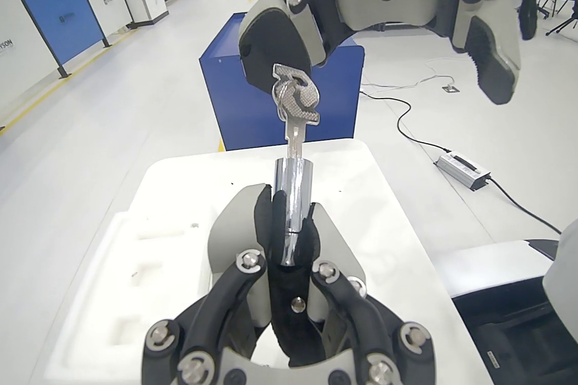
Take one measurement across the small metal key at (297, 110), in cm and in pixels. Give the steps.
Real size ≈ 2.1 cm
Opposite edges: (277, 110), (315, 110)
Size in pixels = 315 - 277 = 38 px
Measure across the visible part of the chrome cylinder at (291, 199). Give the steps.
Real size ≈ 5.0 cm
Opposite edges: (288, 265), (294, 158)
Size in pixels = √((294 - 288)² + (265 - 158)²) = 107 px
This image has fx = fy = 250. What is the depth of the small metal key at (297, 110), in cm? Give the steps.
Distance from the camera = focal length × real size / size in pixels = 250 × 2.1 / 38 = 13.8 cm
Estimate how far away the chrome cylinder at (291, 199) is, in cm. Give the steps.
Distance from the camera = focal length × real size / size in pixels = 250 × 5.0 / 107 = 11.7 cm
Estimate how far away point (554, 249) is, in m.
0.691
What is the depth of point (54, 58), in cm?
309.7
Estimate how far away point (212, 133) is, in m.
1.891
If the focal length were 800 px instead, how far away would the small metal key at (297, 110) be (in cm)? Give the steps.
Distance from the camera = focal length × real size / size in pixels = 800 × 2.1 / 38 = 44.2 cm
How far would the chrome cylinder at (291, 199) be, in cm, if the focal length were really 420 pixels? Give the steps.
Distance from the camera = focal length × real size / size in pixels = 420 × 5.0 / 107 = 19.6 cm
